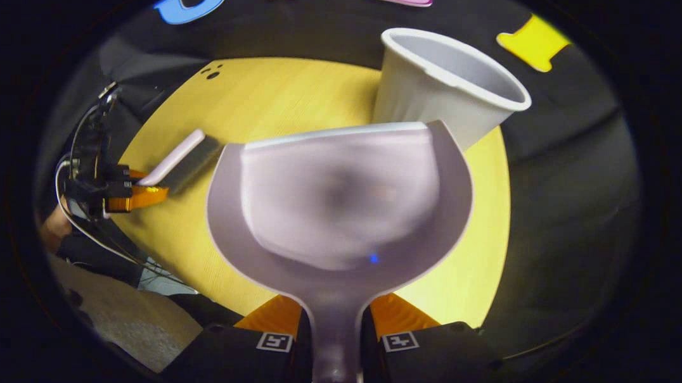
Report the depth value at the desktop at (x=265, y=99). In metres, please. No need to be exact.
It's roughly 0.39 metres from the lens.
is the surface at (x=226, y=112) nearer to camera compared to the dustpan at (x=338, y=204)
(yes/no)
No.
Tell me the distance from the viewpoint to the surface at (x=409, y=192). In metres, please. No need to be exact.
It's roughly 0.17 metres from the lens.
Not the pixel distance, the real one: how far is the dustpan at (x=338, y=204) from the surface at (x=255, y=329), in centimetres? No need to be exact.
The distance is about 13 centimetres.
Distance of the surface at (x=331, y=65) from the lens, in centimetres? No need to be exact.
Its depth is about 43 centimetres.
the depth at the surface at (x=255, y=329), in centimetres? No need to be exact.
I'd estimate 7 centimetres.
